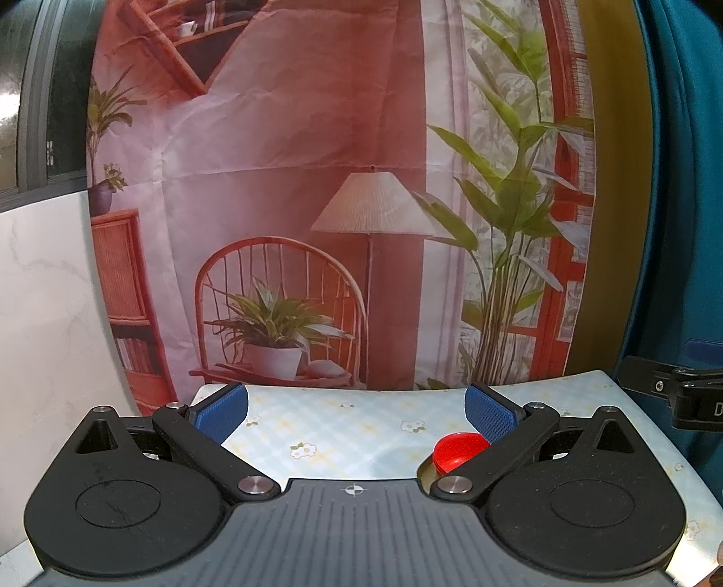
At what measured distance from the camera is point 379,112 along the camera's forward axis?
531mm

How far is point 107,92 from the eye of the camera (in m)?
0.505

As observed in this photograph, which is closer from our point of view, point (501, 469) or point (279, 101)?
point (501, 469)

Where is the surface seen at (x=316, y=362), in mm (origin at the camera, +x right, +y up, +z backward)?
(-79, -136, -714)

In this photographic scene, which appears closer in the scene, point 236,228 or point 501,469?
point 501,469

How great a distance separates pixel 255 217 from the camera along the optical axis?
0.611 m

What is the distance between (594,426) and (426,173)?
0.565 meters

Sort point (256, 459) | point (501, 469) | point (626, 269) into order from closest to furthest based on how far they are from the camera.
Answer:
point (501, 469) < point (256, 459) < point (626, 269)

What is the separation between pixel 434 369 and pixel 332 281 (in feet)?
0.953

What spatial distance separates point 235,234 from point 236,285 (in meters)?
0.107

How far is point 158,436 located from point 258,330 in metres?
0.634

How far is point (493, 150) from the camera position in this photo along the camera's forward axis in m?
0.540

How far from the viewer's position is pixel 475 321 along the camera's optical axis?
25.94 inches

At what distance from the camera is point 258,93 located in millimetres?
522

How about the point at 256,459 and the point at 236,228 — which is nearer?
the point at 256,459

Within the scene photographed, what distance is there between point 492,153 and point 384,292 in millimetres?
343

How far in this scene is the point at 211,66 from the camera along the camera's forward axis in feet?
1.630

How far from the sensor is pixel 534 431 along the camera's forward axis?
0.247ft

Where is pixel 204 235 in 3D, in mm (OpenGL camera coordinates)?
(-302, 128, -626)

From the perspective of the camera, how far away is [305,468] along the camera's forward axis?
1.462ft

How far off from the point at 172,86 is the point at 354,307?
0.612m

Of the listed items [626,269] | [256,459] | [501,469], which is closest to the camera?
[501,469]

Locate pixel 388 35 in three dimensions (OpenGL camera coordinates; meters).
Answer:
(0.063, 0.478, -0.467)
